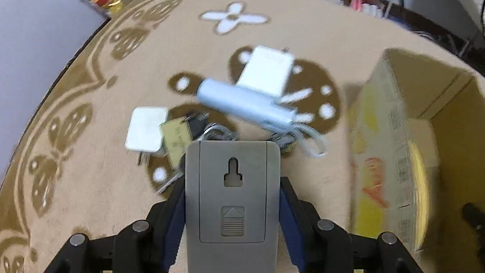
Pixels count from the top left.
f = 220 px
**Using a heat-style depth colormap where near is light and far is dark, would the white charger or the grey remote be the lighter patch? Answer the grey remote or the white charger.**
the grey remote

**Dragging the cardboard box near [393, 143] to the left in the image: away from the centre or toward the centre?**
toward the centre

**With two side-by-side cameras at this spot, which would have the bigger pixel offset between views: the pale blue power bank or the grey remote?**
the grey remote

